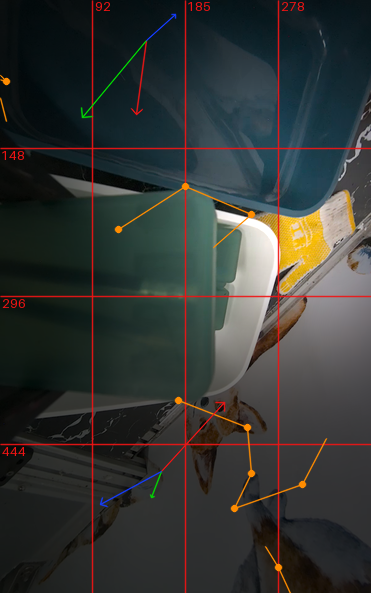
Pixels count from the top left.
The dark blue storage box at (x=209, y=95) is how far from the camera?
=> Somewhere near 24 cm.
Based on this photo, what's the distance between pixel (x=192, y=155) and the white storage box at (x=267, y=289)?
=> About 18 cm.
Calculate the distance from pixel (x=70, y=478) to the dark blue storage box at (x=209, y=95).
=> About 60 cm apart.
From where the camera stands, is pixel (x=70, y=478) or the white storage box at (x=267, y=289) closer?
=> The white storage box at (x=267, y=289) is the nearer one.
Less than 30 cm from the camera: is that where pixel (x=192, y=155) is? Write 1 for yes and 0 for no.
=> 1
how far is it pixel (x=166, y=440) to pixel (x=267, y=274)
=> Around 40 cm, point to point.
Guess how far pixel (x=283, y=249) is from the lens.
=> The depth is 33 cm.
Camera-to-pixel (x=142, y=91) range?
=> 22 cm.
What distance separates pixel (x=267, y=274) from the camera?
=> I'd estimate 26 cm.
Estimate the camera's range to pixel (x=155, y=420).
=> It's 38 cm away.
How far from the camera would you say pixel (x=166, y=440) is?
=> Roughly 43 cm.
